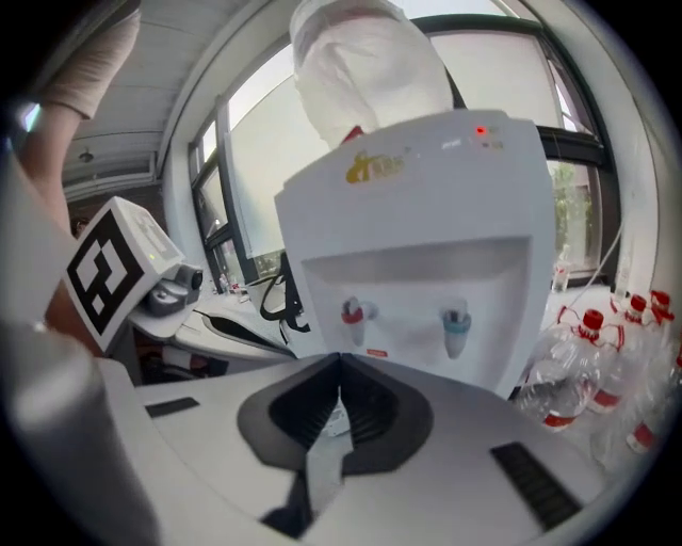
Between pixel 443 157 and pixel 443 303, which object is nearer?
pixel 443 157

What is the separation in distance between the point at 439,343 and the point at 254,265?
150.9 cm

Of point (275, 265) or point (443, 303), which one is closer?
point (443, 303)

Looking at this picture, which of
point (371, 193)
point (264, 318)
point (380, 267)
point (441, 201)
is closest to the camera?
point (441, 201)

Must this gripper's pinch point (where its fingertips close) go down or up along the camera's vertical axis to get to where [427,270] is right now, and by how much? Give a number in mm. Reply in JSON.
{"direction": "up", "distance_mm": 57}

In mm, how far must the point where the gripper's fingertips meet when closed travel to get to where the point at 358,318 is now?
62

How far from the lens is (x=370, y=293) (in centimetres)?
19.1

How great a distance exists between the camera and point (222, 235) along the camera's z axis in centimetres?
141.5

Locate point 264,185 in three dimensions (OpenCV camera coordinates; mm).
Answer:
(-594, -672, 1050)

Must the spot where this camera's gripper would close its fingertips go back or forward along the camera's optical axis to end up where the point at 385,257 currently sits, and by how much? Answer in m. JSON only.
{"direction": "forward", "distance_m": 0.056}

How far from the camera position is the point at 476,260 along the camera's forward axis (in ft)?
0.393

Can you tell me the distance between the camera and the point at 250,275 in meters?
1.333

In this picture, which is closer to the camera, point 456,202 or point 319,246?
point 456,202

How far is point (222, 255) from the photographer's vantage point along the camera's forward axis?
1648mm

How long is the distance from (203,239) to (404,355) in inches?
94.26

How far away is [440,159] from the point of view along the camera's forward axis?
0.323ft

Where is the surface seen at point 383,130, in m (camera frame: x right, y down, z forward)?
(0.034, -0.124, 0.110)

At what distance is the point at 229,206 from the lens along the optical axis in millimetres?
1169

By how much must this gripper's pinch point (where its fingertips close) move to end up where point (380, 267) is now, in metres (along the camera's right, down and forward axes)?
(0.047, -0.061, 0.063)

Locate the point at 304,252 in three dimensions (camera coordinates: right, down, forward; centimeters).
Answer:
(-5.0, -2.8, 19.8)

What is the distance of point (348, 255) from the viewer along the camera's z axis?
0.583 feet

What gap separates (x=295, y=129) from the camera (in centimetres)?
80.7

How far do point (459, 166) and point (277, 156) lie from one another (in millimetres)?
1238

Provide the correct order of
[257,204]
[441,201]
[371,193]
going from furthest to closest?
[257,204] > [371,193] > [441,201]

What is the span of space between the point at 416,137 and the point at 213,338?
0.215 meters

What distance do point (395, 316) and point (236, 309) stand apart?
1377 mm

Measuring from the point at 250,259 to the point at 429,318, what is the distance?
1.501m
